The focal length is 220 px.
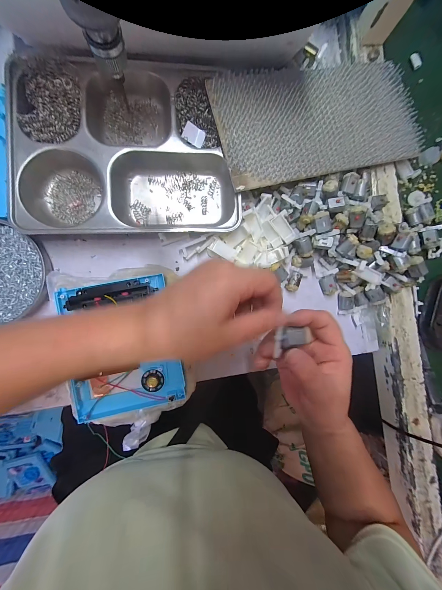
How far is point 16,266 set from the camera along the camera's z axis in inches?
11.38

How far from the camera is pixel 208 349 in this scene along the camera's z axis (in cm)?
16.7

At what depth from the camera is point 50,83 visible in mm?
260

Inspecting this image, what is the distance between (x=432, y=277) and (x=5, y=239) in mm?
623

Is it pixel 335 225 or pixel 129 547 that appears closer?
pixel 129 547

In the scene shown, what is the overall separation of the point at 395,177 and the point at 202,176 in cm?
29.7

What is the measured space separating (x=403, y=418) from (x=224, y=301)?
1.266ft

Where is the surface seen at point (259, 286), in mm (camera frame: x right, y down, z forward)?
(30, -7, 170)

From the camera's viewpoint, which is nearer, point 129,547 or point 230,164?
point 129,547

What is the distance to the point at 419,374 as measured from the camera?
0.34m

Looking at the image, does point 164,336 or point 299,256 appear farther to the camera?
point 299,256

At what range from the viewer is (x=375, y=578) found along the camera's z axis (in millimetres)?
207

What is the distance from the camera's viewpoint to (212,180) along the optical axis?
12.79 inches

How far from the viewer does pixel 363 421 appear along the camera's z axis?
22.63 inches

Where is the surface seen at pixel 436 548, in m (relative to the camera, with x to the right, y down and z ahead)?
(0.335, 0.394, 0.344)

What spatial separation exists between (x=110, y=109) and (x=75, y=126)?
59 mm

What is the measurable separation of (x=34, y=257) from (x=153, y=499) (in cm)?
31.1

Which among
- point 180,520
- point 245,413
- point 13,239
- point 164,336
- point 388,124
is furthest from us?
point 245,413

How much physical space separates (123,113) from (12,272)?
0.859 feet

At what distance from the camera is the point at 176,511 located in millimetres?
196

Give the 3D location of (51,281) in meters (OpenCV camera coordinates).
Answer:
(-0.213, -0.017, 0.277)

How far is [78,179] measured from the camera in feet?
0.99

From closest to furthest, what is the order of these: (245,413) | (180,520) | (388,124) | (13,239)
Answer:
(180,520), (13,239), (388,124), (245,413)
